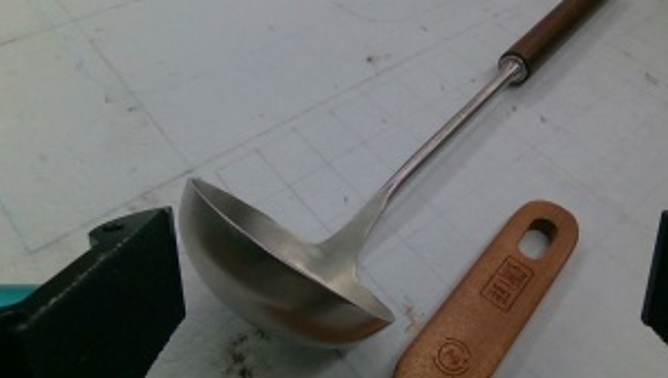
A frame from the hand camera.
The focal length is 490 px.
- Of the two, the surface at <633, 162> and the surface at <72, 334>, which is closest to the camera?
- the surface at <72, 334>
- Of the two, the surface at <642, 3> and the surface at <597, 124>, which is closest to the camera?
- the surface at <597, 124>
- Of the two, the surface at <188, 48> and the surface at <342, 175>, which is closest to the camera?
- the surface at <342, 175>
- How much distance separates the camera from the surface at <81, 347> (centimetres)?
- 6.7 centimetres
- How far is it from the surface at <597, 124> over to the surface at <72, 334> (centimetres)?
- 22.8 centimetres
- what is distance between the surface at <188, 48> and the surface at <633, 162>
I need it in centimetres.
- 21.9 centimetres
